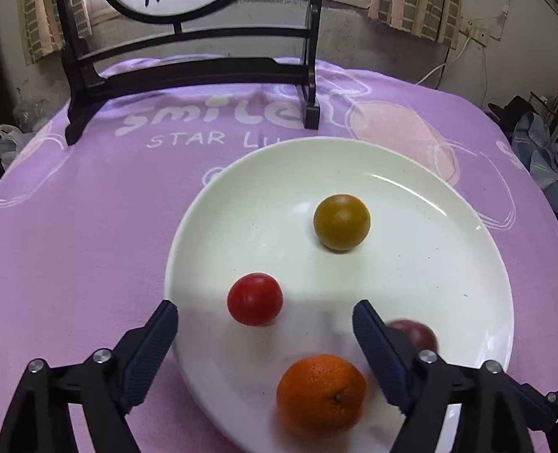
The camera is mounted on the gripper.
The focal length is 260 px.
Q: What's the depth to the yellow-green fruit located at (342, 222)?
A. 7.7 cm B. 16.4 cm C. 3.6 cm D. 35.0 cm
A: B
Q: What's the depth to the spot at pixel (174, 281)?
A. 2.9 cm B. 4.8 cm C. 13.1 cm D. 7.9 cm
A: C
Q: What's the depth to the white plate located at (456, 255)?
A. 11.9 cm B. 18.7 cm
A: B
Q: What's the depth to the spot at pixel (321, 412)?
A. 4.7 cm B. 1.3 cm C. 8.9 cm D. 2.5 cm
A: C
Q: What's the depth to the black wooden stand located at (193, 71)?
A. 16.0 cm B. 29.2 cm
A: B
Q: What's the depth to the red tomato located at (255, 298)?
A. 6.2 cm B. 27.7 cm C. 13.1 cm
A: C
